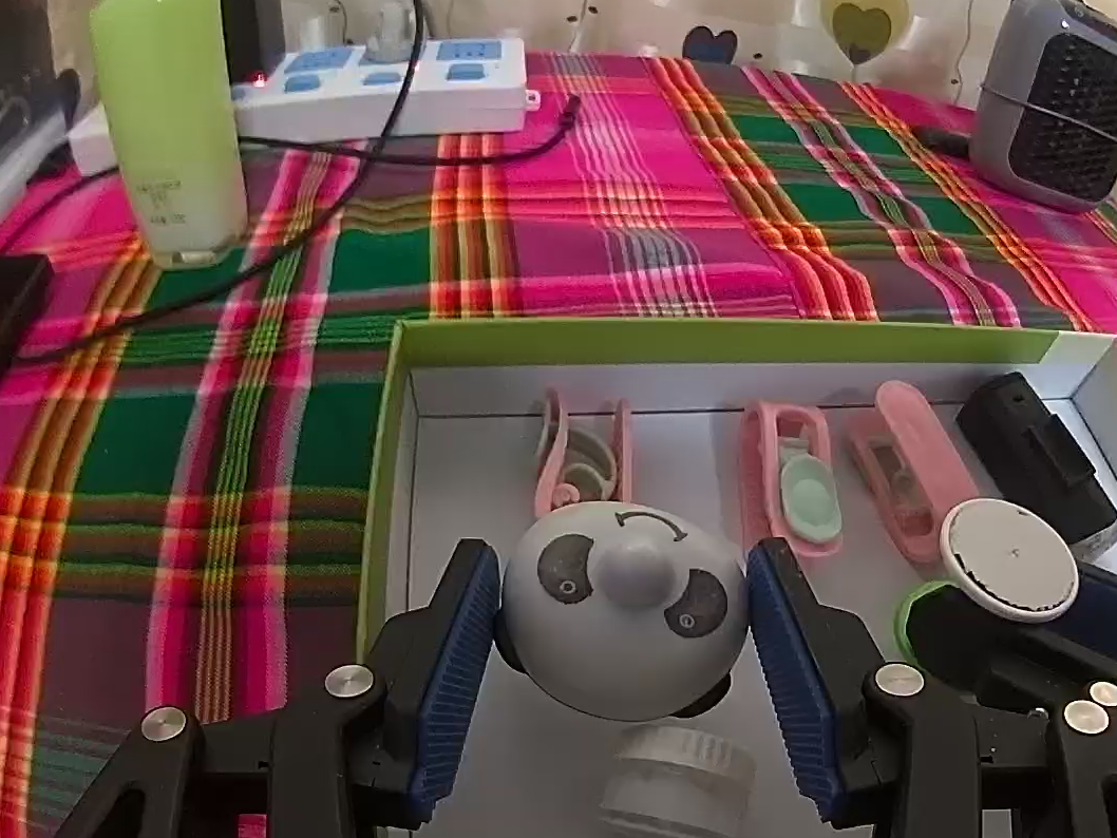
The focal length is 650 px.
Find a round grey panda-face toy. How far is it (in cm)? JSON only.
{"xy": [624, 617], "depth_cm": 10.4}
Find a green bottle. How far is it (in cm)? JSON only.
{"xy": [155, 31], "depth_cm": 14.1}
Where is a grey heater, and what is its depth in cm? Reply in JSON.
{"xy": [1064, 93], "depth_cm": 28.0}
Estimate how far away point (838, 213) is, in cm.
28.1
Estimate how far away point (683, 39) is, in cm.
40.0
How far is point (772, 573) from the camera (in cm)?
10.4
